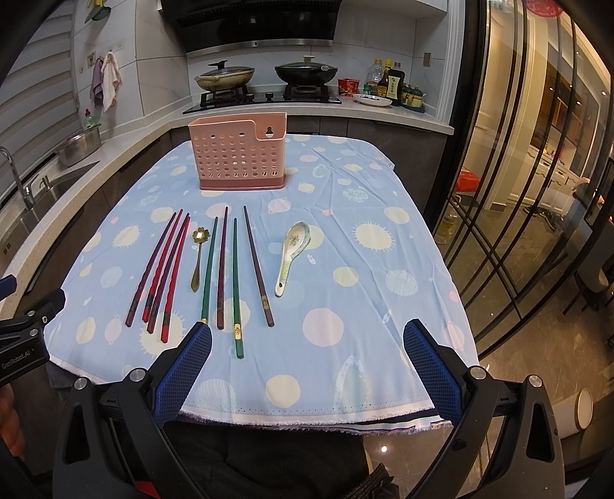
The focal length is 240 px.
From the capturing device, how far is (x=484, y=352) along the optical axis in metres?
0.782

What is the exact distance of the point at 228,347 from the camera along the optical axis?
23.6cm

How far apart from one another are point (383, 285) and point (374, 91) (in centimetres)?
131.8

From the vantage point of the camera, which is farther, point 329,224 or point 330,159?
point 330,159

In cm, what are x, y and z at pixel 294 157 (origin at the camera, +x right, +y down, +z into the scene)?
(-3.7, -25.7, 57.1)

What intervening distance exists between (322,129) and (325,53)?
70.3 cm

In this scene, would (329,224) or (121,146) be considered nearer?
(329,224)

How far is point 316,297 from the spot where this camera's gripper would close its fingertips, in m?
0.159

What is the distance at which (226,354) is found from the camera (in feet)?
0.756

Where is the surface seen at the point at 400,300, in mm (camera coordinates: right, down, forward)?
(118, 55, 289)

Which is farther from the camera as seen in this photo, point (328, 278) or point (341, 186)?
point (341, 186)

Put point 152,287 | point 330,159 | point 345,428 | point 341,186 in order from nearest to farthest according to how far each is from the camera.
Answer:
point 345,428, point 152,287, point 341,186, point 330,159

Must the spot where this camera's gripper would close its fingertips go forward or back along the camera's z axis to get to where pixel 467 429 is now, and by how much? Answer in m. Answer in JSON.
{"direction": "back", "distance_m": 0.087}

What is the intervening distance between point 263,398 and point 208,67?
1.696 m

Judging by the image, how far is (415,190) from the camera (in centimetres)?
114.9

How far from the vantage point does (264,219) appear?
0.388m

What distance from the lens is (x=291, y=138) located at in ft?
2.197

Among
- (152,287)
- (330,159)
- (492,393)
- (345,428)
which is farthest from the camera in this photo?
(330,159)

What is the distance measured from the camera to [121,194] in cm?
59.4

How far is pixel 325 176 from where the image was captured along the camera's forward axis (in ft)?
1.657

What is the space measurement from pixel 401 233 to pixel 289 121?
30.44 inches

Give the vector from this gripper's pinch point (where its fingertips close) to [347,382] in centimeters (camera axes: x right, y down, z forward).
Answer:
(3.8, 9.0, 8.6)

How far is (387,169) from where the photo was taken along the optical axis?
1.845ft

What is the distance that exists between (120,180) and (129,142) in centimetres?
18.7

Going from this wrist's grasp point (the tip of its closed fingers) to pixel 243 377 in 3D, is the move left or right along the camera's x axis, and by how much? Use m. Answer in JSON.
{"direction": "left", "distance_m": 0.068}

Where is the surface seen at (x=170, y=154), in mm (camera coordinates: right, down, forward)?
(-444, -334, 622)

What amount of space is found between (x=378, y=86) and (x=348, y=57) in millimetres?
300
